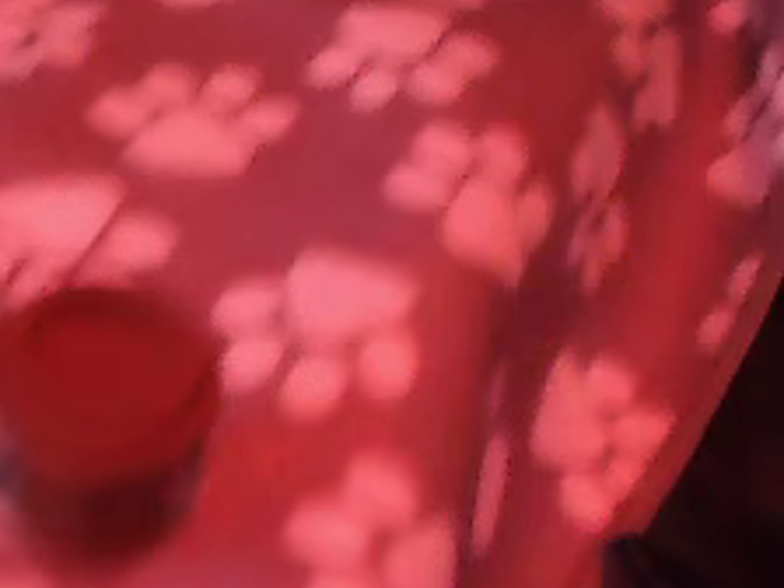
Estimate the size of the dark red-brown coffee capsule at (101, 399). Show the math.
True size ≈ 3.4 cm
Edge pixels: (101, 288), (101, 551)
Size in the image = 551 - 288 = 263 px
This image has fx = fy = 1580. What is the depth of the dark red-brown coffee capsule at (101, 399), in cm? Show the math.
Distance from the camera = focal length · true size / size in the image = 1580 · 3.4 / 263 = 20.4 cm
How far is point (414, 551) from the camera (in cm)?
21.5
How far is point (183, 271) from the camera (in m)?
0.247
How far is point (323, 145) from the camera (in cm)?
27.0
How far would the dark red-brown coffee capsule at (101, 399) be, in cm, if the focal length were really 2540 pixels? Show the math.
Distance from the camera = focal length · true size / size in the image = 2540 · 3.4 / 263 = 32.8 cm
